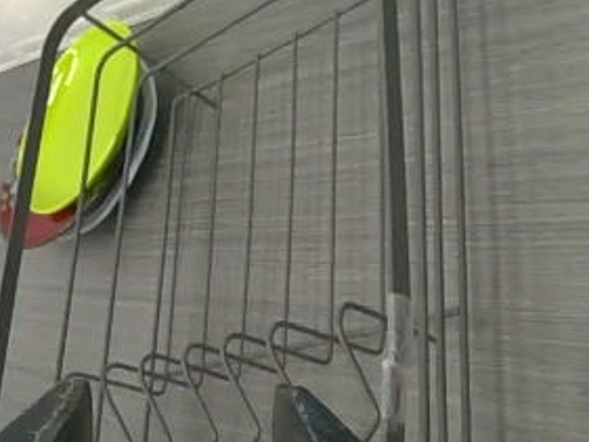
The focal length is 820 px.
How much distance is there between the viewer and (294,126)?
495mm

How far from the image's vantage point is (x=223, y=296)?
1.592 ft

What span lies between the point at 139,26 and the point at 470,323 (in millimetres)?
413

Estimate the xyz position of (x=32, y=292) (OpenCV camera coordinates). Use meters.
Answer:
(-0.211, 0.057, 0.641)

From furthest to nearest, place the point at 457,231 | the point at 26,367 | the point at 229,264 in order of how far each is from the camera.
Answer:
the point at 26,367 > the point at 229,264 > the point at 457,231

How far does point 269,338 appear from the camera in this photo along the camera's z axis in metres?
0.44

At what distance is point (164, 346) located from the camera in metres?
0.51

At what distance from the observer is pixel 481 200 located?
1.281 feet

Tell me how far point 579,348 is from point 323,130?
0.658 feet

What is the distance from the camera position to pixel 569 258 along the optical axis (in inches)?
13.81

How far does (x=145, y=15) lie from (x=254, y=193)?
23.4 centimetres

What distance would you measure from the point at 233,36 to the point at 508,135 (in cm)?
24.2

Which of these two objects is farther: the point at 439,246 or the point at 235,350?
the point at 235,350

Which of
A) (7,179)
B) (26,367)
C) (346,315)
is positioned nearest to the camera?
(346,315)

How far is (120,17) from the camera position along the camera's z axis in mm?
663

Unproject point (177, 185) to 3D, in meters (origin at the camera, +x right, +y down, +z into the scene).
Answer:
(-0.080, -0.024, 0.556)

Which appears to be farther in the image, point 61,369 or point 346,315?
point 61,369

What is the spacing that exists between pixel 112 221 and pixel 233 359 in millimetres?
186

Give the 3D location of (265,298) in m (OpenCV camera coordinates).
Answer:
(-0.017, 0.044, 0.461)

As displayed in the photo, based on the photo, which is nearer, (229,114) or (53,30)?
(53,30)

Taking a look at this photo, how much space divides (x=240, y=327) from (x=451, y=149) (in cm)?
15.3

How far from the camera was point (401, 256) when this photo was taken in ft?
0.89

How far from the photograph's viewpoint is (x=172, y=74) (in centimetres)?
55.5
